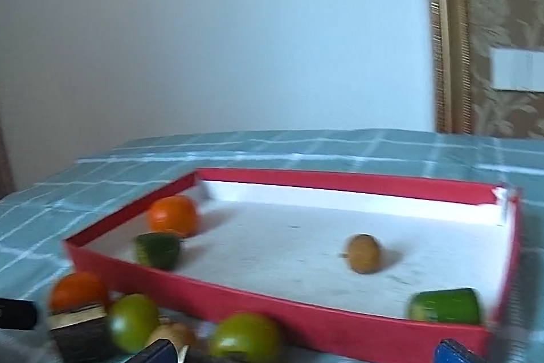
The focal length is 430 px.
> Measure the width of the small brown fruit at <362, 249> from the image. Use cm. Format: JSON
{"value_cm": 2.5}
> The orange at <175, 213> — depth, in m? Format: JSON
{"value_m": 0.351}
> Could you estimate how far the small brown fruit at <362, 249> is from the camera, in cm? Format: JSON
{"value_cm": 27.9}
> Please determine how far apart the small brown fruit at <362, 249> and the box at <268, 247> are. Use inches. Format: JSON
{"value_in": 3.4}
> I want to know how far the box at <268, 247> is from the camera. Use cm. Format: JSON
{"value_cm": 33.4}
